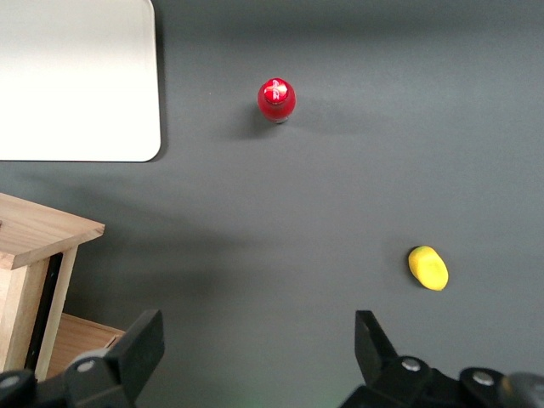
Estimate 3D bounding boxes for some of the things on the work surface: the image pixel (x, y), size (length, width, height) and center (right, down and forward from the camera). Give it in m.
red bottle: [276, 99]; [0.046, 0.040, 0.181]; [0.006, -0.139, 0.467] m
yellow lemon: [425, 263]; [0.073, 0.050, 0.051]; [0.270, 0.110, 0.574] m

